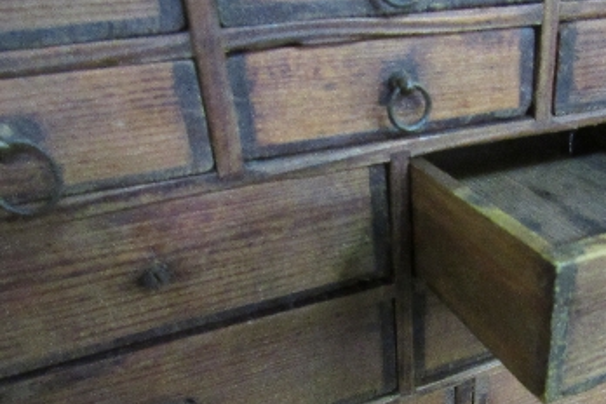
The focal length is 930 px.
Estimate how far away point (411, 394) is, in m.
0.498
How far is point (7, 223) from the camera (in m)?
0.368
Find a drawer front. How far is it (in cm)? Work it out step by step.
Location: (370, 93)
Edge pixels: (237, 107), (530, 68)
Size in the image = √((530 − 237)² + (107 − 68)²) = 296 px
Actual size ≈ 13.0 cm
Distance from the camera = focal length × actual size ÷ size in the image = 930 × 13.0 ÷ 296 = 40.8 cm
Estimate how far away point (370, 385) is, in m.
0.483
